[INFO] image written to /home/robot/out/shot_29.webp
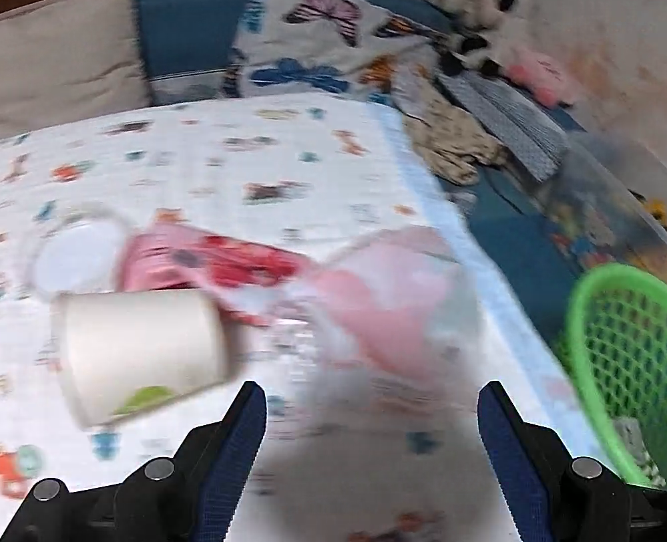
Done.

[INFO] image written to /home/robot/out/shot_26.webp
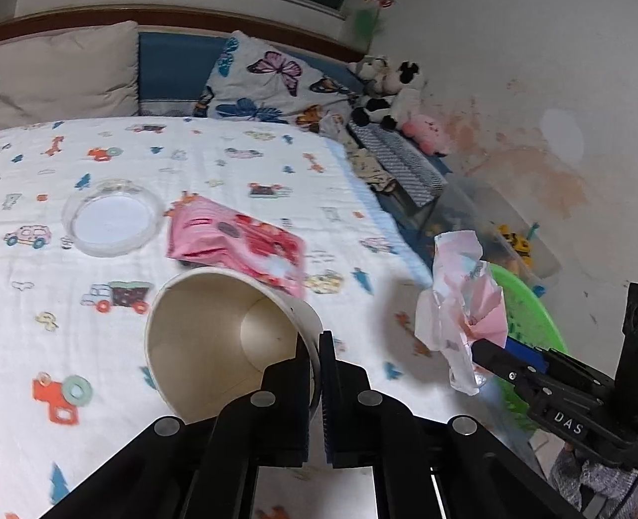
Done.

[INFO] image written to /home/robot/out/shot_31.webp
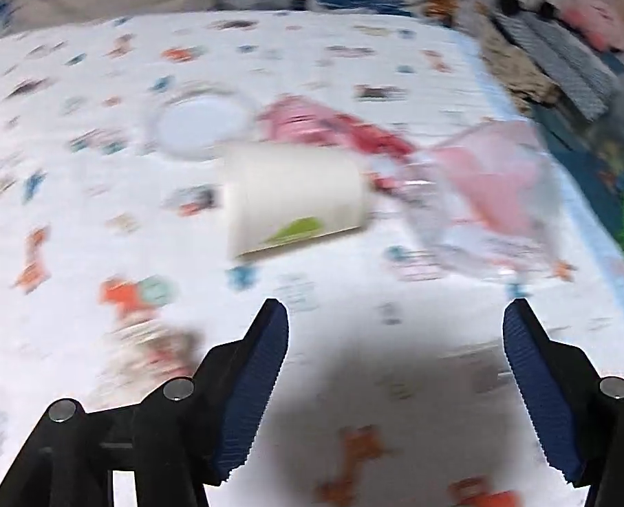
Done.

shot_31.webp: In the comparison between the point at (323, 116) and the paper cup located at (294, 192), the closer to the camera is the paper cup located at (294, 192).
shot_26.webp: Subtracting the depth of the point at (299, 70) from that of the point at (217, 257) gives -31.3 inches.
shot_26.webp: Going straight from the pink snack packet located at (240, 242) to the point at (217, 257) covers 0.8 inches.
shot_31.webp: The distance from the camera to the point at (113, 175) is 11.6 inches.
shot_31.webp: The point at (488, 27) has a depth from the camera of 39.2 inches.
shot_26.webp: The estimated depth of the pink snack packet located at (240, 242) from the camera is 8.6 inches.
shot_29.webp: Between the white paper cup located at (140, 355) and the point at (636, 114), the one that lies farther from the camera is the point at (636, 114).
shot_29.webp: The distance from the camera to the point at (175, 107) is 17.5 inches.
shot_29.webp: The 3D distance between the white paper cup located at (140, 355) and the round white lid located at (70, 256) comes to 6.2 inches.
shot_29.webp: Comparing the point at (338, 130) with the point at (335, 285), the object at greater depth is the point at (338, 130).
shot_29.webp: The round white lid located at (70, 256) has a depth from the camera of 10.8 inches.
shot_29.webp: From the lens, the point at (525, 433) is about 3.3 inches away.
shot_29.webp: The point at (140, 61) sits 35.8 inches from the camera.
